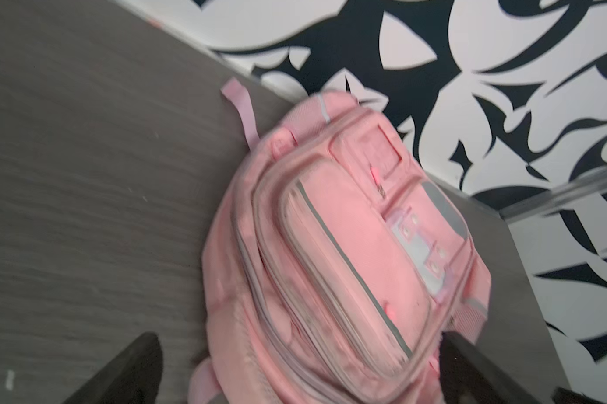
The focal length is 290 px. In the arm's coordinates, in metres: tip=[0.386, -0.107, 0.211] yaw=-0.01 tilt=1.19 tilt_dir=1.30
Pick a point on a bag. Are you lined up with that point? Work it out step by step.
Bag: pixel (343, 277)
Going straight down, the gripper lands at: (154, 393)
Offset right in the picture ≈ 0.148 m
Offset up in the picture ≈ 0.093 m
Picture right, in the arm's axes = (cos(yaw), sin(yaw)) = (cos(-0.01), sin(-0.01)) = (1.000, -0.010)
Picture up, in the arm's axes = (-sin(yaw), cos(yaw)) = (0.010, 1.000)
Move = offset right * picture right + offset up * picture up = 0.148 * (1.000, -0.010) + 0.093 * (0.010, 1.000) = (0.149, 0.092) m
New position = tip + move = (0.386, -0.107) + (0.149, 0.092) = (0.535, -0.015) m
Distance to move = sqrt(0.149^2 + 0.092^2) = 0.175 m
Lined up (within 0.02 m)? 0.175 >= 0.02, so no
